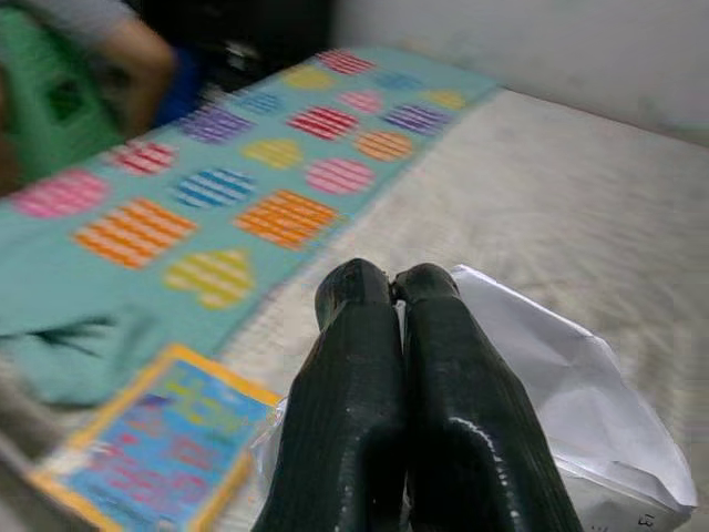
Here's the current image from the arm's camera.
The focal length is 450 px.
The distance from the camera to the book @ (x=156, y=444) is 45 cm.
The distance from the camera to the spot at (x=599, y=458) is 10 cm.
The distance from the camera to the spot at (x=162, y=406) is 48 cm.
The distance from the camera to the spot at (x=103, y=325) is 54 cm.
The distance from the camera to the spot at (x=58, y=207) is 72 cm.
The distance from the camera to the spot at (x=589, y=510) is 9 cm.
